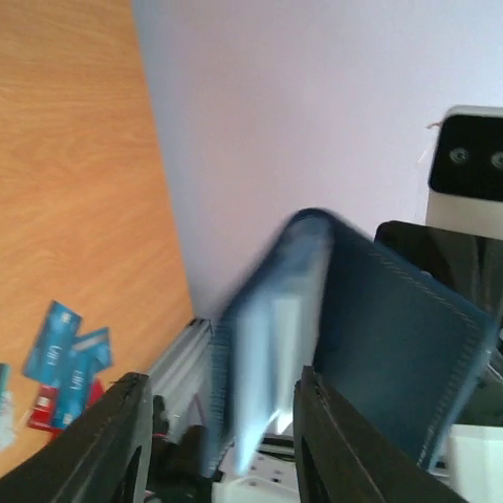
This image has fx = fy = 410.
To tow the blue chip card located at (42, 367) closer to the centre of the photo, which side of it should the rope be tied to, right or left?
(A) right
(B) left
A
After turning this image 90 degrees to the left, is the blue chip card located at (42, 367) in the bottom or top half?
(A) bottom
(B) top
A
